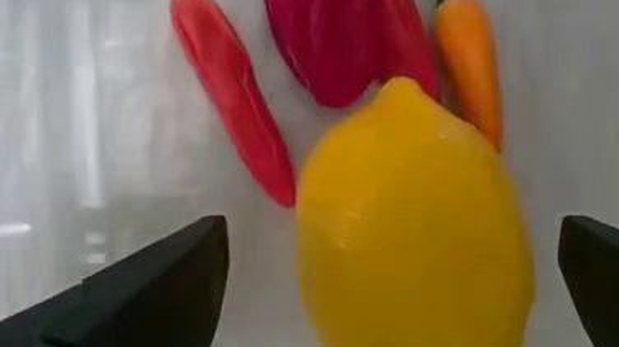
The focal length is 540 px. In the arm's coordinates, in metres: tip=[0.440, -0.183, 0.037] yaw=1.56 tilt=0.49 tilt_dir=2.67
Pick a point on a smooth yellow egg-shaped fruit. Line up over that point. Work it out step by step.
Smooth yellow egg-shaped fruit: pixel (414, 235)
Where the gripper would land: (395, 249)
Gap right in the image: about -0.003 m
Gap up in the image: about 0.004 m
Image right, in the arm's axes = (cos(yaw), sin(yaw)) = (cos(1.56), sin(1.56)) = (0.011, 1.000)
Image up, in the arm's axes = (-sin(yaw), cos(yaw)) = (-1.000, 0.011)
Move = gap right * image right + gap up * image up = -0.003 * (0.011, 1.000) + 0.004 * (-1.000, 0.011) = (-0.004, -0.003) m
Target = tip + move = (0.440, -0.183) + (-0.004, -0.003) = (0.436, -0.186) m
Distance to move = sqrt((-0.004)^2 + (-0.003)^2) = 0.005 m
Lined up before moving (within 0.02 m)? 0.005 < 0.02, so yes
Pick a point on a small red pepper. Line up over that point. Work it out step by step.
Small red pepper: pixel (216, 53)
Where the gripper would land: (395, 249)
Gap right in the image: about -0.036 m
Gap up in the image: about 0.043 m
Image right, in the arm's axes = (cos(yaw), sin(yaw)) = (cos(1.56), sin(1.56)) = (0.011, 1.000)
Image up, in the arm's axes = (-sin(yaw), cos(yaw)) = (-1.000, 0.011)
Move = gap right * image right + gap up * image up = -0.036 * (0.011, 1.000) + 0.043 * (-1.000, 0.011) = (-0.043, -0.036) m
Target = tip + move = (0.440, -0.183) + (-0.043, -0.036) = (0.397, -0.219) m
Distance to move = sqrt((-0.043)^2 + (-0.036)^2) = 0.056 m
Lined up before moving (within 0.02 m)? 0.056 >= 0.02, so no
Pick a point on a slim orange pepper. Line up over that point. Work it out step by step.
Slim orange pepper: pixel (461, 18)
Where the gripper would land: (395, 249)
Gap right in the image: about 0.021 m
Gap up in the image: about 0.054 m
Image right, in the arm's axes = (cos(yaw), sin(yaw)) = (cos(1.56), sin(1.56)) = (0.011, 1.000)
Image up, in the arm's axes = (-sin(yaw), cos(yaw)) = (-1.000, 0.011)
Move = gap right * image right + gap up * image up = 0.021 * (0.011, 1.000) + 0.054 * (-1.000, 0.011) = (-0.054, 0.022) m
Target = tip + move = (0.440, -0.183) + (-0.054, 0.022) = (0.386, -0.161) m
Distance to move = sqrt((-0.054)^2 + 0.022^2) = 0.058 m
Lined up before moving (within 0.02 m)? 0.058 >= 0.02, so no
